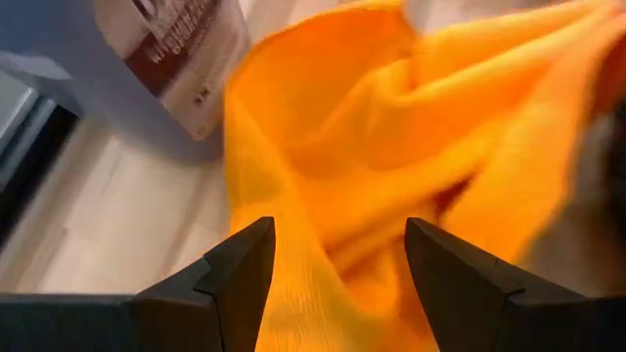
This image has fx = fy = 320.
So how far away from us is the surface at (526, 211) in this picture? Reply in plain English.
I'd estimate 5.0in.
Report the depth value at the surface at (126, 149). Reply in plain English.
It's roughly 7.4in from the lens.
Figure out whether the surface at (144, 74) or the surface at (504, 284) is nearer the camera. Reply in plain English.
The surface at (504, 284), by the look of it.
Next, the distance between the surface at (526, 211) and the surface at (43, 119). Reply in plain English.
approx 10.1in
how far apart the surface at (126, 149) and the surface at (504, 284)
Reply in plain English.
7.9in
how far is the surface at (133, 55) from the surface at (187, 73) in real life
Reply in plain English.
Just about 1.2in.
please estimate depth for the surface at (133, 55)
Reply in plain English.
Maybe 4.4in.
